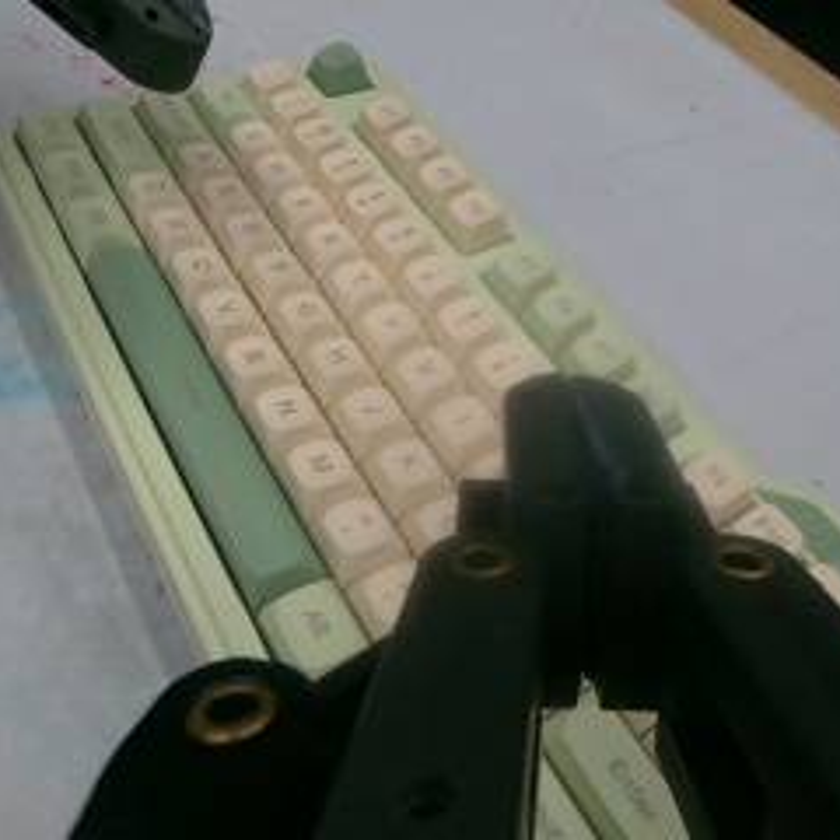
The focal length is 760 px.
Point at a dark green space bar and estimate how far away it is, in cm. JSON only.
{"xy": [264, 544], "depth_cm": 16.8}
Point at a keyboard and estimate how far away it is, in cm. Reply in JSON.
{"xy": [309, 292], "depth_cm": 21.7}
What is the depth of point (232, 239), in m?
0.22
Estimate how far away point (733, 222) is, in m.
0.34
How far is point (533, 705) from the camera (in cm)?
6.0
